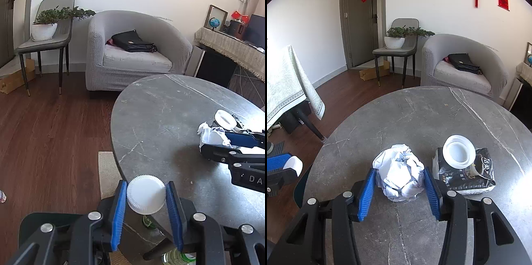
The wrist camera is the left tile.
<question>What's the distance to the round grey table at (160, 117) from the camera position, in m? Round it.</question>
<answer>0.26 m</answer>
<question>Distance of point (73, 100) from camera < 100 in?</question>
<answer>yes</answer>
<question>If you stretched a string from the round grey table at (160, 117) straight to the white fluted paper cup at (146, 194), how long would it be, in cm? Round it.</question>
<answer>16 cm</answer>
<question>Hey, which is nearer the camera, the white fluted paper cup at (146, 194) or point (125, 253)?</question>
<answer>the white fluted paper cup at (146, 194)</answer>
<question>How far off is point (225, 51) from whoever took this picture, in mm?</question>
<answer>1106 mm</answer>
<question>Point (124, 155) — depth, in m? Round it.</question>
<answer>0.19 m</answer>
